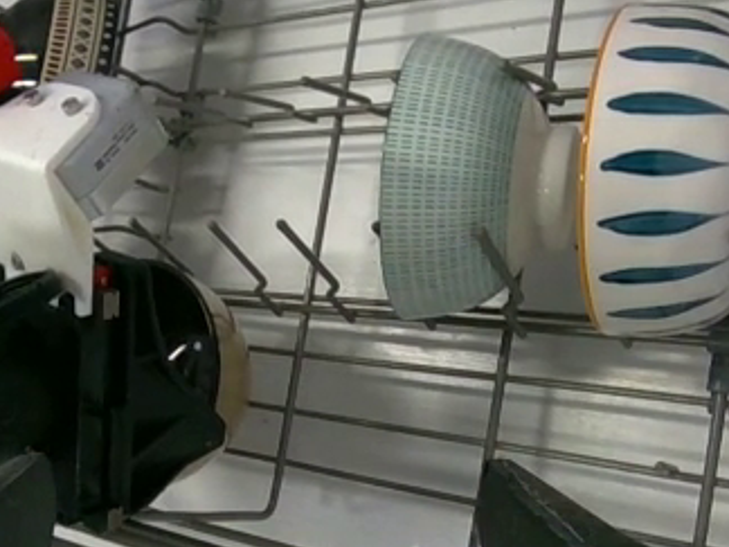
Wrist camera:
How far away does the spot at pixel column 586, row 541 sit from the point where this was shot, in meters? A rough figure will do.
0.10 meters
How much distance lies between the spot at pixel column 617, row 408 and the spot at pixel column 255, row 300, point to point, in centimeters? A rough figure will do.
21 centimeters
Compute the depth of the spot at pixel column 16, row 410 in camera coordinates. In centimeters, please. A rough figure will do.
27 centimeters
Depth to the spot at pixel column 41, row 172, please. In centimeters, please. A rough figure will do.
26 centimeters
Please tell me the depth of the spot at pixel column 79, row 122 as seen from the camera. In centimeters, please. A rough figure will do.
27 centimeters
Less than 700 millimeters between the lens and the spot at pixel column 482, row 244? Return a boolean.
true
